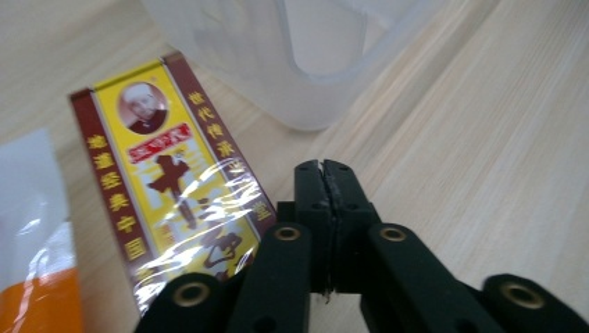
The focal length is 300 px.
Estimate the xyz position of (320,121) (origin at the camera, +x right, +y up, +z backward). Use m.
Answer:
(0.013, 0.022, -0.149)

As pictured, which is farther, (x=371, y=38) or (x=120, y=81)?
(x=371, y=38)

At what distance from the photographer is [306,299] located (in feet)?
0.17

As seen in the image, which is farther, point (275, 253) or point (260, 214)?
point (260, 214)

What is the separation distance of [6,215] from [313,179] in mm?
129

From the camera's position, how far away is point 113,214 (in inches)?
4.85

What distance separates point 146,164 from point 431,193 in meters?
0.14

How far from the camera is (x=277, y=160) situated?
158mm

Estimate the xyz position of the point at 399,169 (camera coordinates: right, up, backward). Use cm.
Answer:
(5.4, -0.2, -15.6)

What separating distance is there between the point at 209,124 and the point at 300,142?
0.161 ft

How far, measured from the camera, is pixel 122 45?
0.20 meters

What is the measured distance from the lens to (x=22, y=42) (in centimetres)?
19.5

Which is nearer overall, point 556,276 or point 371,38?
point 556,276

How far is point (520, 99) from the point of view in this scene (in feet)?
0.58

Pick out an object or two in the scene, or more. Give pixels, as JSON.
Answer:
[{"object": "clear plastic box", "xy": [306, 56]}]

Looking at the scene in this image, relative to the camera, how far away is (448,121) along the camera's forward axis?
170 millimetres

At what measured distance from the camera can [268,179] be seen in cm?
15.3

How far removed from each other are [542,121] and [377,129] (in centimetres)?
9.5
